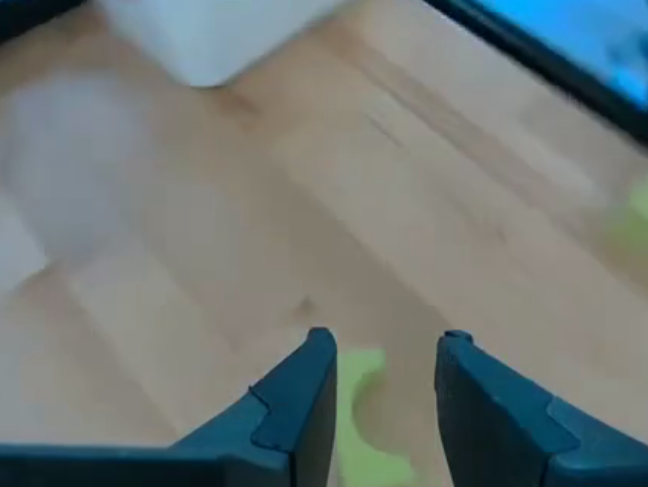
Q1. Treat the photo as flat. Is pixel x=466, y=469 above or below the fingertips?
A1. below

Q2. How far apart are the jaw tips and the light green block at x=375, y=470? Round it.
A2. roughly 15cm

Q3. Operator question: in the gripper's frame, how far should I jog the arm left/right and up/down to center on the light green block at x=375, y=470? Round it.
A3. right: 1cm, then down: 12cm

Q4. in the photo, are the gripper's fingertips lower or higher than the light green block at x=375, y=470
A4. higher

